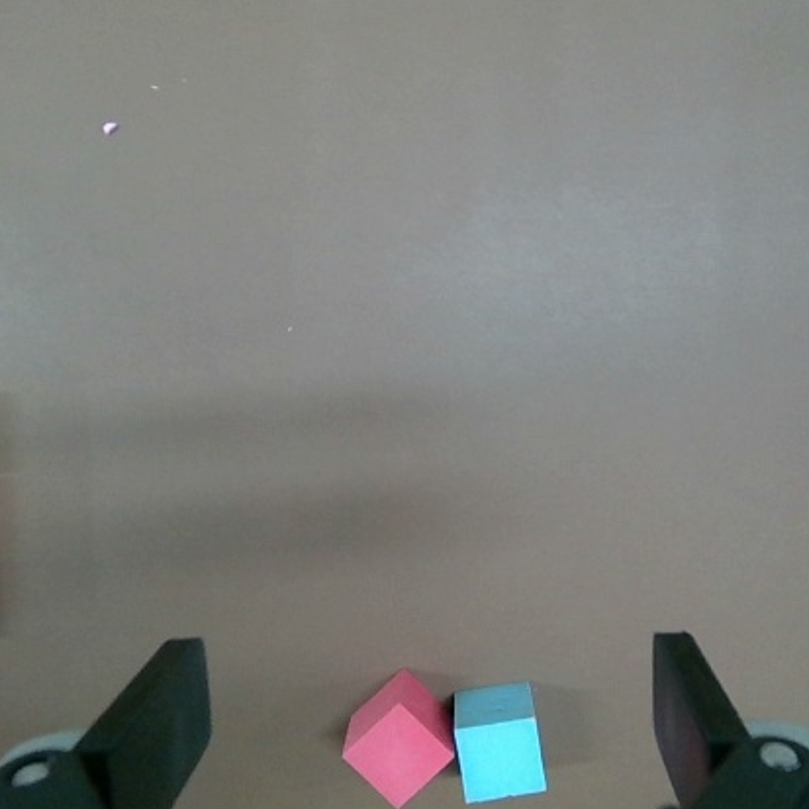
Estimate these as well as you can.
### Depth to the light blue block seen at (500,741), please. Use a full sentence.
The camera is separated from the light blue block seen at (500,741) by 0.56 m.

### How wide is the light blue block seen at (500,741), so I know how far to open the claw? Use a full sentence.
The width of the light blue block seen at (500,741) is 0.06 m.

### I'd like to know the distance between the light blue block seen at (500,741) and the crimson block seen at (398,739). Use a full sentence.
Measured in 3D, the distance from the light blue block seen at (500,741) to the crimson block seen at (398,739) is 0.08 m.

